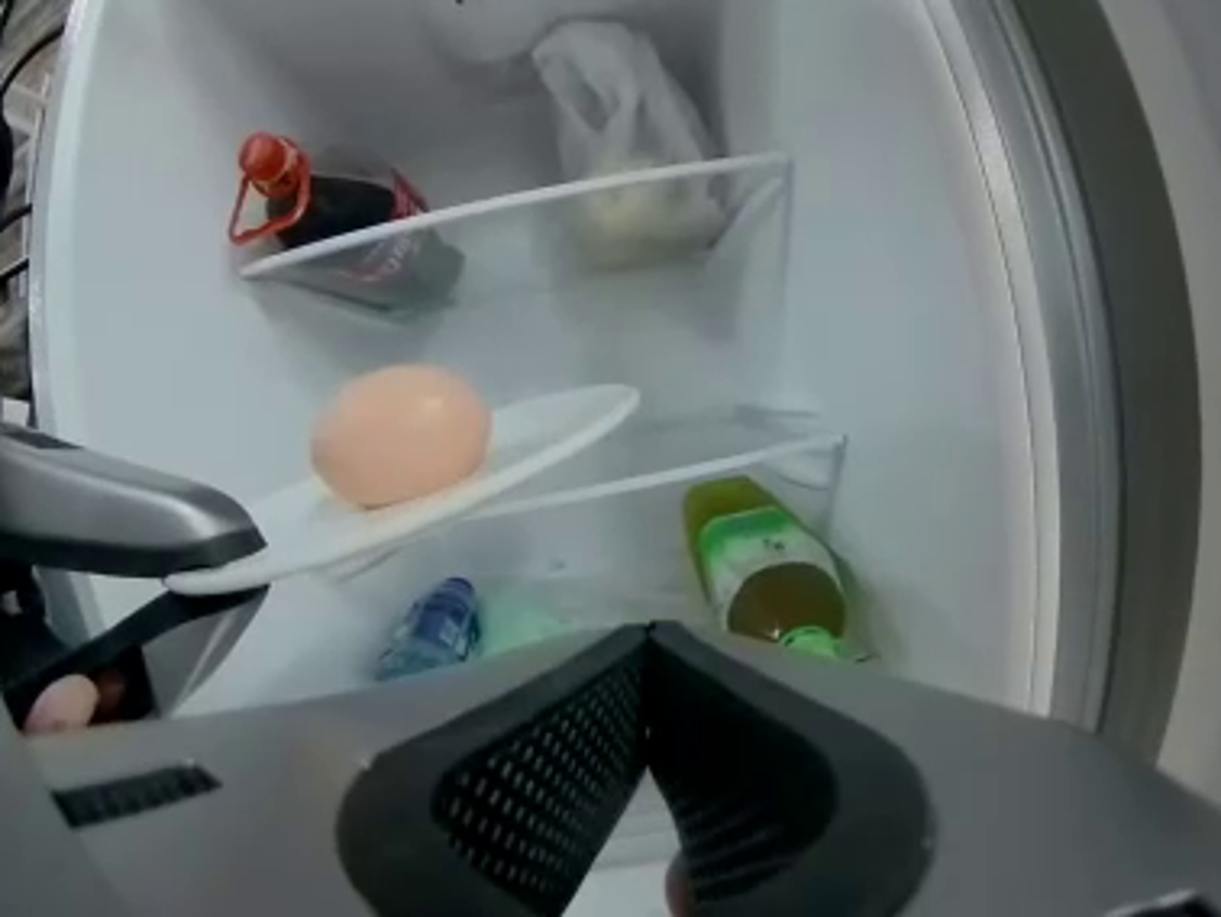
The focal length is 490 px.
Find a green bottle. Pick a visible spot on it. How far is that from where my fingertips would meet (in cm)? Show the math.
Where the fingertips would meet: pixel (624, 631), depth ≈ 10.7 cm
Green bottle: pixel (767, 573), depth ≈ 31.2 cm
Forward = object depth − fingertip depth = 31.2 − 10.7 = 20.5 cm
Right of the fingertips ≈ 8.2 cm
Down from the fingertips ≈ 6.2 cm
Total distance = √(forward² + right² + down²) = √(20.5² + 8.2² + 6.2²) = 22.9 cm
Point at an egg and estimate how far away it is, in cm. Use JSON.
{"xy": [408, 431], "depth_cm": 12.2}
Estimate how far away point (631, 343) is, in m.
0.592
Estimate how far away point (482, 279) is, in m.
0.575
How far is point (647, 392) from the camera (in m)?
0.597
